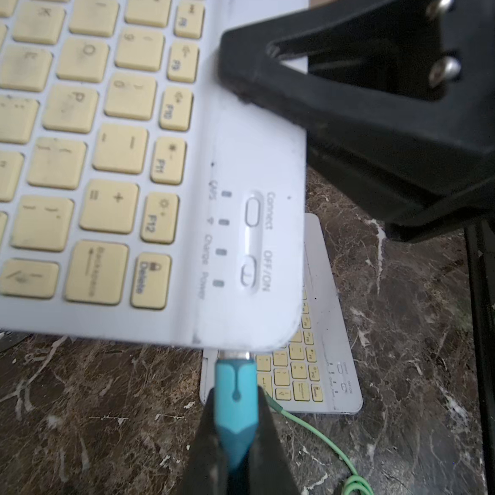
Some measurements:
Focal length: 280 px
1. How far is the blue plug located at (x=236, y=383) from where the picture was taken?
About 0.072 m.
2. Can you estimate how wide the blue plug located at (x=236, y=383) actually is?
About 0.011 m.
